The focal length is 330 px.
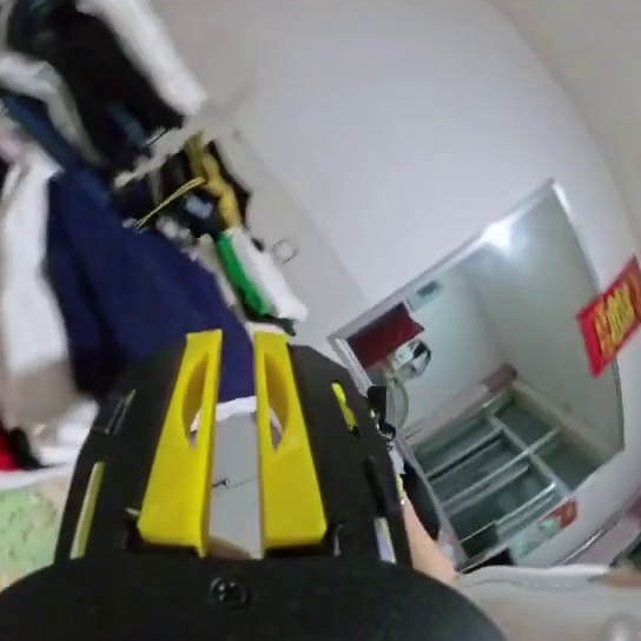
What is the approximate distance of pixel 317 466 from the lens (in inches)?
2.95

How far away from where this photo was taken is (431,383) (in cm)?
368.4

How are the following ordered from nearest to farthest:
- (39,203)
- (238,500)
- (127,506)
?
(127,506) → (39,203) → (238,500)

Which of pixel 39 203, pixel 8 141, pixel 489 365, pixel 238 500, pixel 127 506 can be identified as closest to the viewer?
pixel 127 506

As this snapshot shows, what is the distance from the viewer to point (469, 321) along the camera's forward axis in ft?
11.548

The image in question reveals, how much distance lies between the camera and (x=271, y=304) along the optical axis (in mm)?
705

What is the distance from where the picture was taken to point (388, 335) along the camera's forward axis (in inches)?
131.44

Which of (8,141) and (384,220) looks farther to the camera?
(384,220)

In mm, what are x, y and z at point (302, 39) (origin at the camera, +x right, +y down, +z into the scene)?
(-11, -1445, 1363)

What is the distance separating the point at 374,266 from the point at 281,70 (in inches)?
43.48

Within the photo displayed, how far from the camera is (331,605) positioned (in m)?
0.044

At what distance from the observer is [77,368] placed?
0.187 m

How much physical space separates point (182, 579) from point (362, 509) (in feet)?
0.133

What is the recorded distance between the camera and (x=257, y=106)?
1.456m

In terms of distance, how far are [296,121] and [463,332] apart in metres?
2.890

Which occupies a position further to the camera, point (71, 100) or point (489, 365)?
point (489, 365)

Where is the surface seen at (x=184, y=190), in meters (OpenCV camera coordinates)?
(-0.320, -0.324, 0.726)

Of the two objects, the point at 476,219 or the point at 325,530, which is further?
the point at 476,219

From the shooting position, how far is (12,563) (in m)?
0.171

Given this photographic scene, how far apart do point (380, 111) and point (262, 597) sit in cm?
177.2

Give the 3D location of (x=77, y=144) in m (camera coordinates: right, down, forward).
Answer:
(-0.397, -0.314, 0.415)

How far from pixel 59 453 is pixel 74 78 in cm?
49.6

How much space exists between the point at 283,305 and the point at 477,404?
361.3 centimetres
